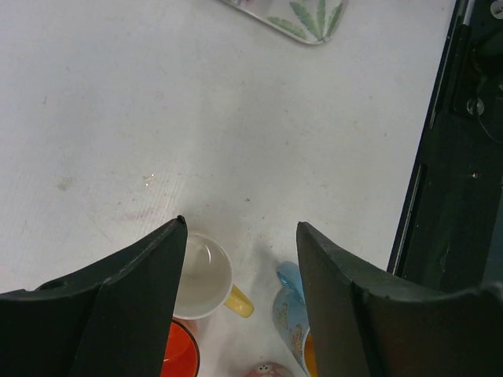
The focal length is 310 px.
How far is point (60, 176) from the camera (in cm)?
36.5
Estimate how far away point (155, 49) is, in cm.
39.0
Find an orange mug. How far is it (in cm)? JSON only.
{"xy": [182, 359], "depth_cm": 34.6}
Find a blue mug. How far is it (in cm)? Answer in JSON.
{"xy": [291, 320], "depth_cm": 33.3}
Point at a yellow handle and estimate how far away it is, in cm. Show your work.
Position in the image: (238, 302)
Edges: (229, 294), (250, 315)
Apparent size = sqrt((250 - 229)^2 + (315 - 294)^2) = 30 px
Physical size ≈ 3.0 cm
Distance from the camera = focal length * physical size / apparent size = 310 * 3.0 / 30 = 31.0 cm
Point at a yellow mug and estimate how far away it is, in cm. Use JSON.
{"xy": [207, 287], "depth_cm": 33.5}
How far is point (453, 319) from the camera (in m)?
0.038
